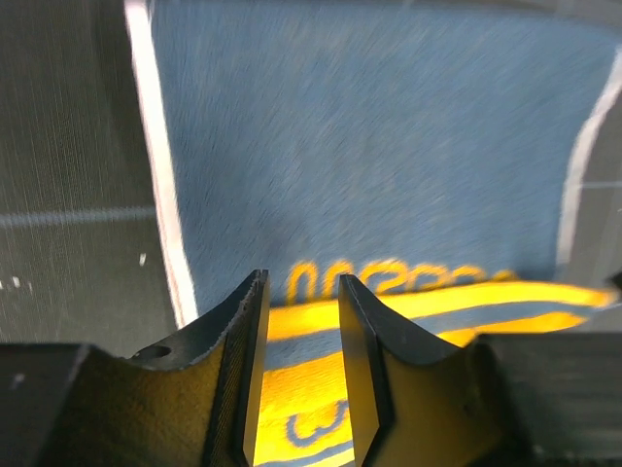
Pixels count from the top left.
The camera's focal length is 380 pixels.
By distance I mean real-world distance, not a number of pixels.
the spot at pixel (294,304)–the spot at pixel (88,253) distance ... 9 cm
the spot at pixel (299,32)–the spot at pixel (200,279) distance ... 11 cm
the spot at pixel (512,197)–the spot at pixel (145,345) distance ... 22 cm
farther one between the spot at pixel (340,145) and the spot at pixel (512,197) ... the spot at pixel (512,197)
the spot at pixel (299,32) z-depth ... 16 cm
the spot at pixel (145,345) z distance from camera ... 17 cm
